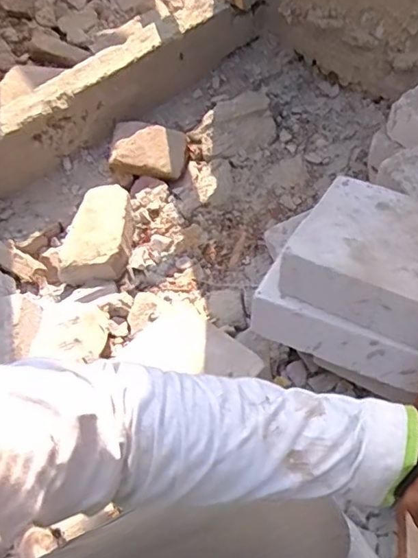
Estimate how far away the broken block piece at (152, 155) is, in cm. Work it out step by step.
Edge pixels: (110, 145), (186, 157)
True span ≈ 16.5 cm
Span in pixels = √((186 − 110)² + (157 − 145)²) = 77 px
Focal length ≈ 540 px
Distance = focal length × true span / span in pixels = 540 × 16.5 / 77 = 115.7 cm
